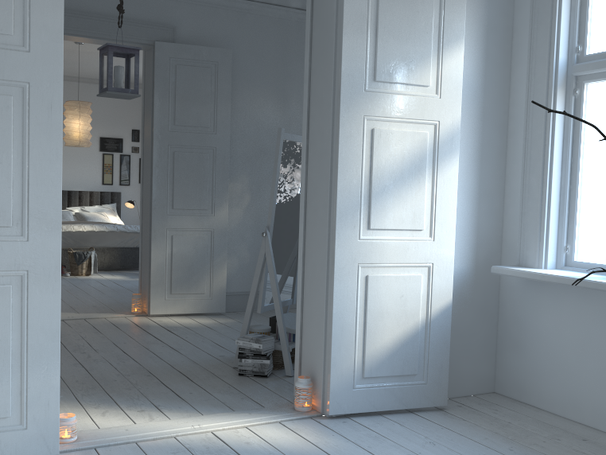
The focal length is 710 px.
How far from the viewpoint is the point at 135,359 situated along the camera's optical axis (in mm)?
4523

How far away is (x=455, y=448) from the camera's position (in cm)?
310

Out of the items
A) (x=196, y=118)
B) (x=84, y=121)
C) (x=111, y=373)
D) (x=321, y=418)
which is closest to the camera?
(x=321, y=418)

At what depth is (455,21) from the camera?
3555 mm

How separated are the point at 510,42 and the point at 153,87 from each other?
323 cm

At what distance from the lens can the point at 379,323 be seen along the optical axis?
3.50 m

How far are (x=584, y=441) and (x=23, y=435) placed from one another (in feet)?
8.03

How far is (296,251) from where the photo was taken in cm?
469

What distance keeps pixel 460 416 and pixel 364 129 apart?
1524mm

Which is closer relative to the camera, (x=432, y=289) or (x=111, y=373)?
(x=432, y=289)

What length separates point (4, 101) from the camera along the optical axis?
8.70 ft

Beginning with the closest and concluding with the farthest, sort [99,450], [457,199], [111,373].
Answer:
1. [99,450]
2. [457,199]
3. [111,373]

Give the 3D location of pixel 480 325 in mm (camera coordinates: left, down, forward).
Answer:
(-1003, 554, 3967)

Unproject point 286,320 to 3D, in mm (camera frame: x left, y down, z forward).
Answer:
(103, 585, 4437)

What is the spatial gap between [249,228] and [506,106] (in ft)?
10.3

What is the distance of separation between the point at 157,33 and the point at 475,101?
10.5 feet

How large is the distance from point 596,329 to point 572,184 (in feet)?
2.48

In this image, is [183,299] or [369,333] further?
[183,299]

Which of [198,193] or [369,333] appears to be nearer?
[369,333]

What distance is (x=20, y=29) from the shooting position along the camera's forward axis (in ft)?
8.77

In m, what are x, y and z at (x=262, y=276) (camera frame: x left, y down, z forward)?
(0.25, 0.30, 4.33)

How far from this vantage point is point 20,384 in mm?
2739

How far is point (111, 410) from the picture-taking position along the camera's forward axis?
3466 millimetres
